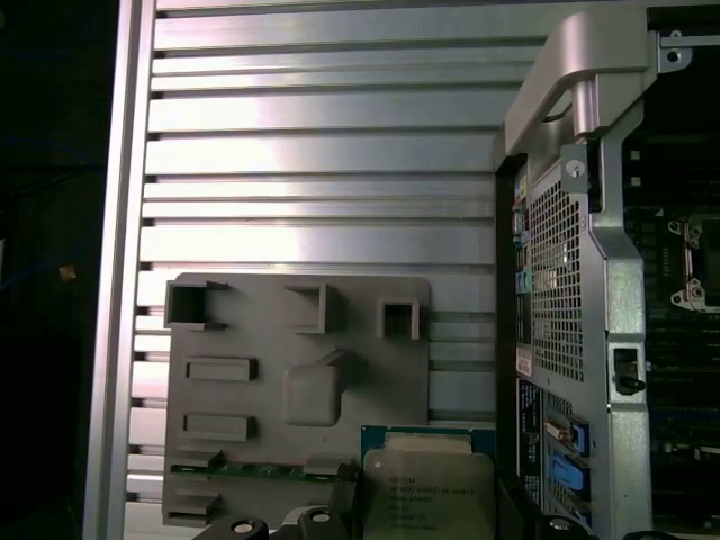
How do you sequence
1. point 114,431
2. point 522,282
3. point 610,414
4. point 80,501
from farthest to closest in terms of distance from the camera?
point 80,501
point 114,431
point 522,282
point 610,414

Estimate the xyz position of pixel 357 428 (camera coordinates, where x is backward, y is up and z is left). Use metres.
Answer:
(-0.360, -0.124, 0.003)

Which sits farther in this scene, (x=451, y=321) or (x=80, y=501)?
(x=80, y=501)

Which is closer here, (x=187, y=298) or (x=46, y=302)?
(x=187, y=298)

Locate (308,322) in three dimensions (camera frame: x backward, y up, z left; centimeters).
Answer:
(-37.1, -3.9, 4.3)

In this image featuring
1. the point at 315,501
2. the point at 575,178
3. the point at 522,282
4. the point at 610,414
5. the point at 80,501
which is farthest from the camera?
the point at 80,501

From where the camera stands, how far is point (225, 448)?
0.367 m

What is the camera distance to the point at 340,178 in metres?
0.386

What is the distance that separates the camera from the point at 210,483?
1.197 ft

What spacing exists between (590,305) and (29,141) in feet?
5.339

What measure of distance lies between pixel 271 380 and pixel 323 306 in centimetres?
8.8

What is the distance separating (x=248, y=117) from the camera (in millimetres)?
398

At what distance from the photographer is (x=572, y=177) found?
216 millimetres

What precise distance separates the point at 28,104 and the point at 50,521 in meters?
1.217

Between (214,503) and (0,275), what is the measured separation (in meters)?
1.067

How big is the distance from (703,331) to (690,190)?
0.107 metres

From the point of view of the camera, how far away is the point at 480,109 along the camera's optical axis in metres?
0.379

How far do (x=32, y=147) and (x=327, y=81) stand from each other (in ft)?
4.441

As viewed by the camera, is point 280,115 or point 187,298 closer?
point 187,298

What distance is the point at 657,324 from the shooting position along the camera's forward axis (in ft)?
1.084

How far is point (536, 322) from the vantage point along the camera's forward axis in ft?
0.972

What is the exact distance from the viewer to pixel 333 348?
367 millimetres

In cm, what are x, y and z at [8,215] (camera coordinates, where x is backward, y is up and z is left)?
(-119.0, 16.3, 95.2)
